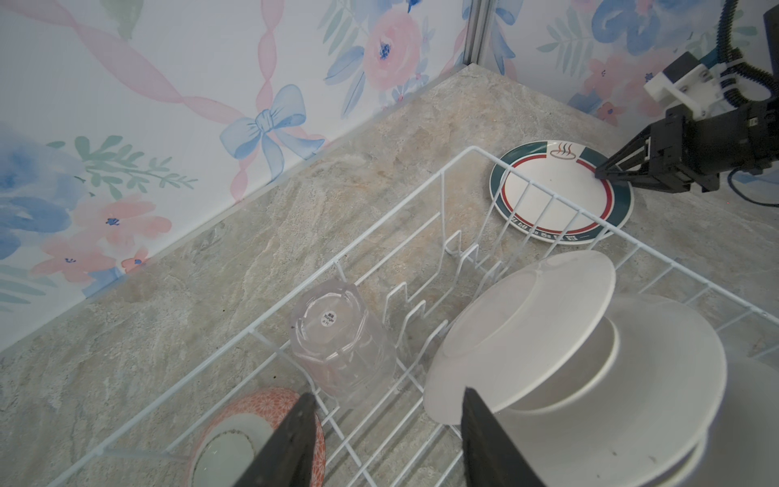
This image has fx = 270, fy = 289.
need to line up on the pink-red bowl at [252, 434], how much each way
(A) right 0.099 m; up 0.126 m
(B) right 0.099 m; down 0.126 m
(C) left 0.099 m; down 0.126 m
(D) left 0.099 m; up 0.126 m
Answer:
(C) left 0.099 m; down 0.126 m
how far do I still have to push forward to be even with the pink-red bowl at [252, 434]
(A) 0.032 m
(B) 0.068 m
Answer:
(B) 0.068 m
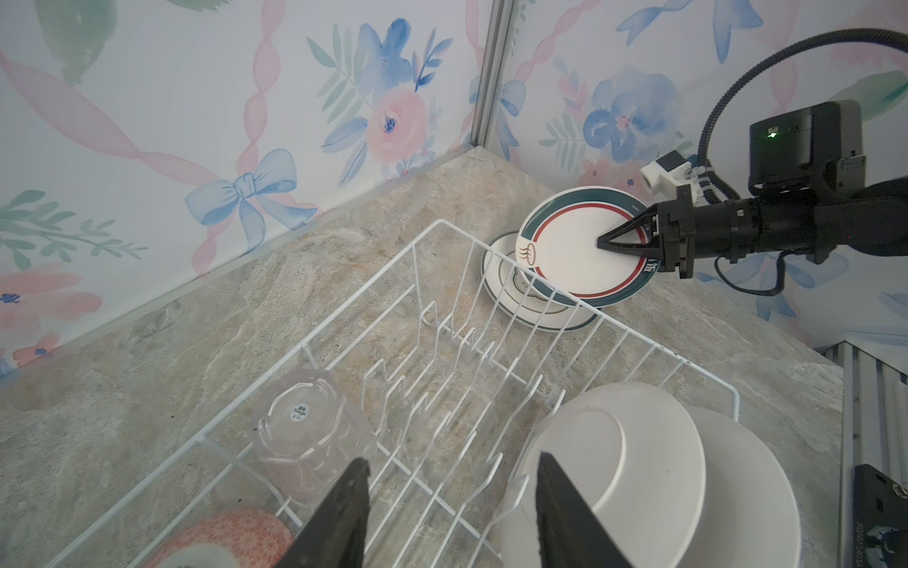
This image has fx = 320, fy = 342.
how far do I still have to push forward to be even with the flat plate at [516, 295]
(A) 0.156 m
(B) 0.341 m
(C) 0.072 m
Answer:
(B) 0.341 m
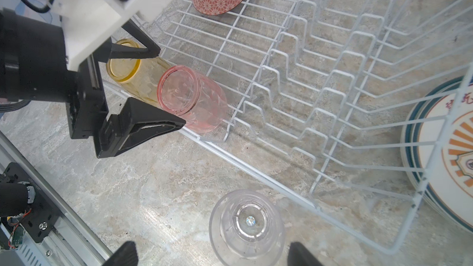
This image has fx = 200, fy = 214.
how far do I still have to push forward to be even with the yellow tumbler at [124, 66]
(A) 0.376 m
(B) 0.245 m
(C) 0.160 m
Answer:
(B) 0.245 m
